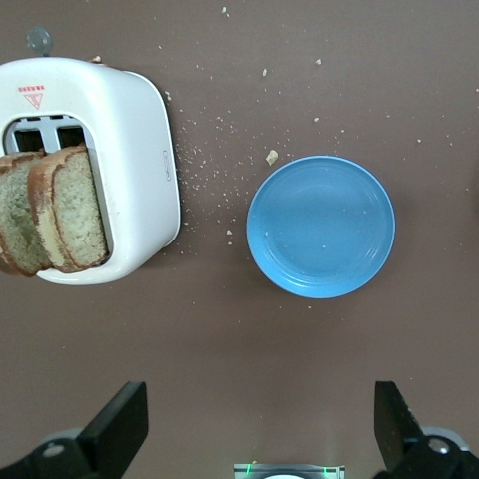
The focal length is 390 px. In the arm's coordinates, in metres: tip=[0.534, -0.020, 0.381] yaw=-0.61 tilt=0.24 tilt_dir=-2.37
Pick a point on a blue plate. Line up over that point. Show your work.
Blue plate: pixel (321, 215)
Going straight down, the gripper lands at: (291, 200)
Offset right in the picture ≈ 0.042 m
Offset up in the picture ≈ -0.020 m
Picture right, in the arm's axes = (cos(yaw), sin(yaw)) = (cos(-0.61), sin(-0.61)) = (0.820, -0.573)
Picture up, in the arm's axes = (-sin(yaw), cos(yaw)) = (0.573, 0.820)
Move = offset right × picture right + offset up × picture up = 0.042 × (0.820, -0.573) + (-0.020) × (0.573, 0.820) = (0.023, -0.040) m
Target = tip + move = (0.534, -0.020) + (0.023, -0.040) = (0.557, -0.060) m
Length of the move = √(0.023² + (-0.040)²) = 0.046 m
Lined up before the move (within 0.02 m)? 0.046 ≥ 0.02, so no
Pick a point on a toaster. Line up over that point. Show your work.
Toaster: pixel (51, 104)
Going straight down, the gripper lands at: (291, 200)
Offset right in the picture ≈ -0.212 m
Offset up in the picture ≈ 0.125 m
Picture right, in the arm's axes = (cos(yaw), sin(yaw)) = (cos(-0.61), sin(-0.61)) = (0.820, -0.573)
Picture up, in the arm's axes = (-sin(yaw), cos(yaw)) = (0.573, 0.820)
Move = offset right × picture right + offset up × picture up = -0.212 × (0.820, -0.573) + 0.125 × (0.573, 0.820) = (-0.102, 0.224) m
Target = tip + move = (0.534, -0.020) + (-0.102, 0.224) = (0.432, 0.204) m
Length of the move = √((-0.102)² + 0.224²) = 0.246 m
Lined up before the move (within 0.02 m)? 0.246 ≥ 0.02, so no
